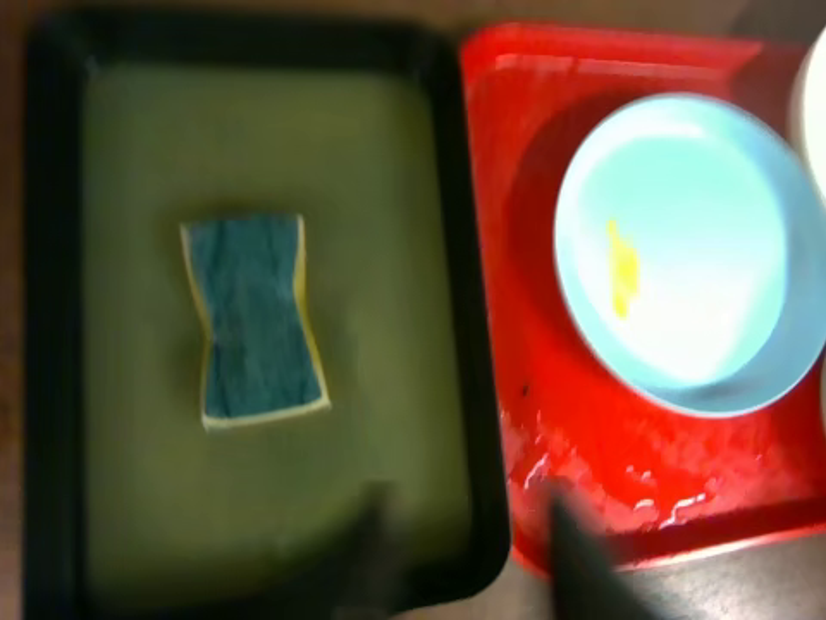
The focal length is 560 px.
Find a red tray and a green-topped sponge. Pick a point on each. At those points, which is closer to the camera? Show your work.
Red tray: pixel (696, 488), depth ≈ 31.8 cm
Green-topped sponge: pixel (245, 252), depth ≈ 25.0 cm
Compare the depths: 25.0 < 31.8
Answer: green-topped sponge
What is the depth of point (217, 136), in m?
0.279
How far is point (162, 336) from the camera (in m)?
0.259
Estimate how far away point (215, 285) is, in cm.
24.5
